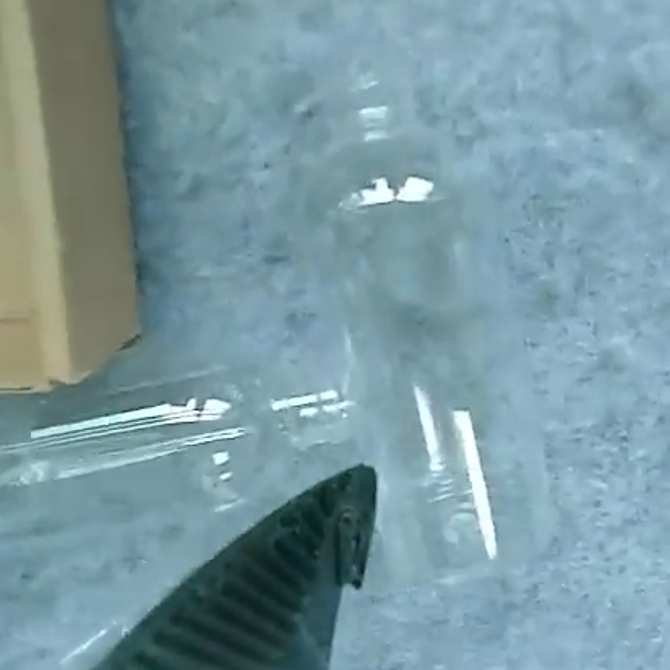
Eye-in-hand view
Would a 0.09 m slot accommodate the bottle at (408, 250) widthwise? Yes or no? yes
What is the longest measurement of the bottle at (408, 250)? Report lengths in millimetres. roughly 132 mm
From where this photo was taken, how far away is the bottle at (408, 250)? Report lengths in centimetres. roughly 17.7 cm
